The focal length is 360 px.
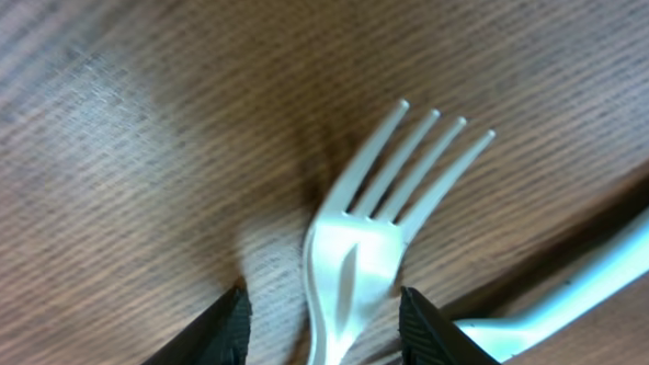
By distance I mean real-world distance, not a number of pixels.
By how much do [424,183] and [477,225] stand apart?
22 mm

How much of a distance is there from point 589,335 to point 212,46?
0.491 ft

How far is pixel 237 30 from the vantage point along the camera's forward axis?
0.239ft

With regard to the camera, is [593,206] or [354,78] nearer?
[354,78]

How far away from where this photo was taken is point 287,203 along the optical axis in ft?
0.295

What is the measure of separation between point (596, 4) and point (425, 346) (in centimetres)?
8.4

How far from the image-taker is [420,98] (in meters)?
0.083

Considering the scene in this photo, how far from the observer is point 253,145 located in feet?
0.272

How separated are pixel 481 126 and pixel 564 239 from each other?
47mm

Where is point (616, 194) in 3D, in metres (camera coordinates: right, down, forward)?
(0.083, 0.003, 0.100)

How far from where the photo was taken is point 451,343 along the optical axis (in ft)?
0.210

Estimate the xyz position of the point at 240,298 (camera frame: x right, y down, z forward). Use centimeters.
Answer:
(-2.0, 2.8, 8.7)

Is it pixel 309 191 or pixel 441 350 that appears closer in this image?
pixel 441 350

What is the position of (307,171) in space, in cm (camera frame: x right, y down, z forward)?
(-0.4, -0.3, 8.7)

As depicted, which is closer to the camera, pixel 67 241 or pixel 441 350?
pixel 441 350

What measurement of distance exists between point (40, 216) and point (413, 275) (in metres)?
0.098

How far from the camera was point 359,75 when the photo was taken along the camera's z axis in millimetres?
79

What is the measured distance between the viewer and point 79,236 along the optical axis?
0.287 ft

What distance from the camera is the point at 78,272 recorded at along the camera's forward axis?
92 mm

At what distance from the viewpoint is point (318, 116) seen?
3.23 inches

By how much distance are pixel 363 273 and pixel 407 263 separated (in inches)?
0.59
